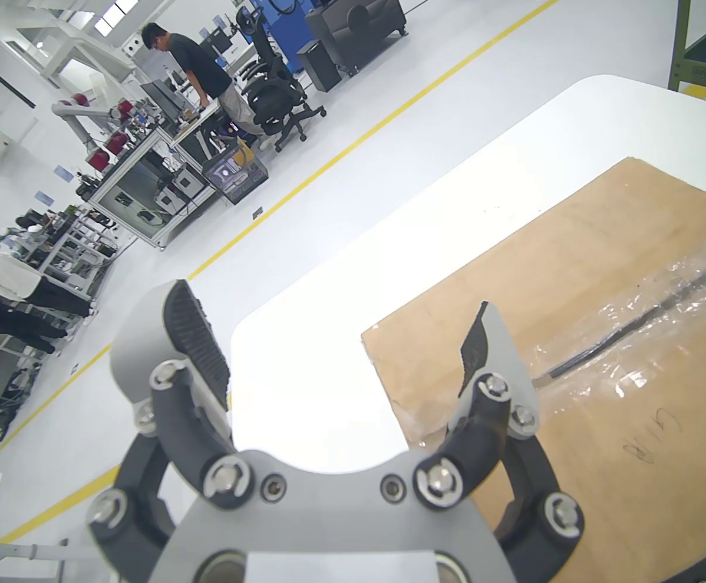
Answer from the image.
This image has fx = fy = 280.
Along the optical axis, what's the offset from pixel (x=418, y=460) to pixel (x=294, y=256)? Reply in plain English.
Roughly 5.8 feet.

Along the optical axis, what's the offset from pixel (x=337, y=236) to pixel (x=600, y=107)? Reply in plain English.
Roughly -4.0 feet.

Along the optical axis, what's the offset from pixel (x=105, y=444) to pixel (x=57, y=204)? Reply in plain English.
Roughly 7.7 feet.

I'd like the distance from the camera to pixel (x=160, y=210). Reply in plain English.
About 9.9 feet.

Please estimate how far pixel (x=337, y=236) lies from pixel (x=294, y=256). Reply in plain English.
approx 1.1 feet

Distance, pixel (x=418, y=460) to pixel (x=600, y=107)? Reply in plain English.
Roughly 2.4 feet in a straight line.

